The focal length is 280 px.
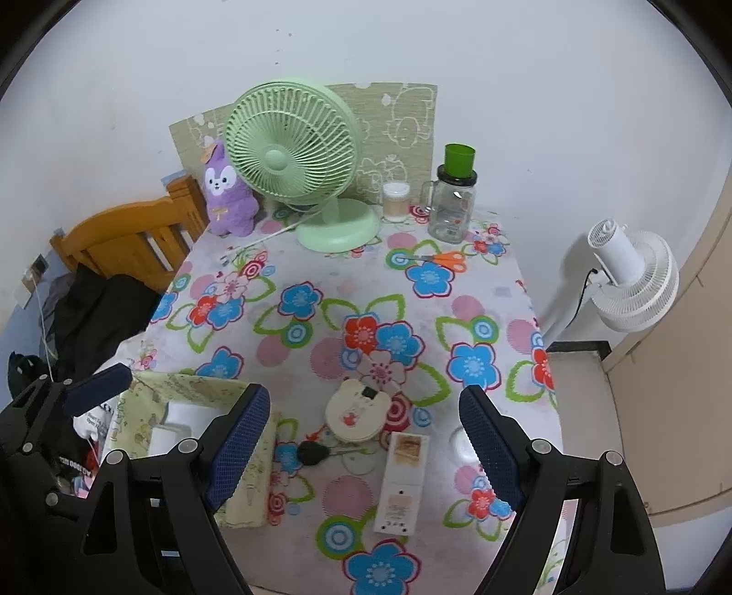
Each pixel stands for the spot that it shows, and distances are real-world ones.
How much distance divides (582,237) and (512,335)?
0.518 metres

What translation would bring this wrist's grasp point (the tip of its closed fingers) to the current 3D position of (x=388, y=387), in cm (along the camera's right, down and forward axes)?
(3.1, 5.9, 22.4)

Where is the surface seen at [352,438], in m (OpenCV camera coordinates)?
(-0.013, 0.147, 0.309)

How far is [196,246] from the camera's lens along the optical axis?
0.578 metres

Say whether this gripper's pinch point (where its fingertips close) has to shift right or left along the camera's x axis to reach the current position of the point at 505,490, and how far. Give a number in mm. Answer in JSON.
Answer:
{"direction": "right", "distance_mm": 42}

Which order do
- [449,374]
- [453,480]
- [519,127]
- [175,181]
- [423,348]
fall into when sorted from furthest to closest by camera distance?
[175,181] → [519,127] → [423,348] → [449,374] → [453,480]

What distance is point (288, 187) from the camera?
377 millimetres

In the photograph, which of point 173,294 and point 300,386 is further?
point 173,294

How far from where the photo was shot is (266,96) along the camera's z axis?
264 mm

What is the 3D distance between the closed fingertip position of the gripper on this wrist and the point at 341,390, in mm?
229

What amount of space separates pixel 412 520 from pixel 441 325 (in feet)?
0.891

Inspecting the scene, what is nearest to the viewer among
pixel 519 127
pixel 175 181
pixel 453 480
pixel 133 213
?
pixel 453 480

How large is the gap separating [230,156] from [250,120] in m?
0.104

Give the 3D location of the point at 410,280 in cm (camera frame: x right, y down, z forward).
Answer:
(7.7, -5.5, 46.5)

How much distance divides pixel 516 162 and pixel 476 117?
0.140 metres

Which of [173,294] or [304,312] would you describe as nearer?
[304,312]

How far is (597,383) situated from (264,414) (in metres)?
1.512

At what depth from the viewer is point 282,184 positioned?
1.221ft

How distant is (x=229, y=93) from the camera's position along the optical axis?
0.397 meters

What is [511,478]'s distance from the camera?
64mm

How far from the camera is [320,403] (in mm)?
346

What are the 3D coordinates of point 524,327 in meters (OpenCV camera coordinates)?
(0.255, 0.023, 0.394)

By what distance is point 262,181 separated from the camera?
14.77 inches

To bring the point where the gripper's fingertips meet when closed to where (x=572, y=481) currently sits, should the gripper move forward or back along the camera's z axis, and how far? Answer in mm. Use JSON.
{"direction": "back", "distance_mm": 75}

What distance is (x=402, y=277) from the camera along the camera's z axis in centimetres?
46.9

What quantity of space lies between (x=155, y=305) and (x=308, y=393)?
0.850 m

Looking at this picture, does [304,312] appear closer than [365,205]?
Yes
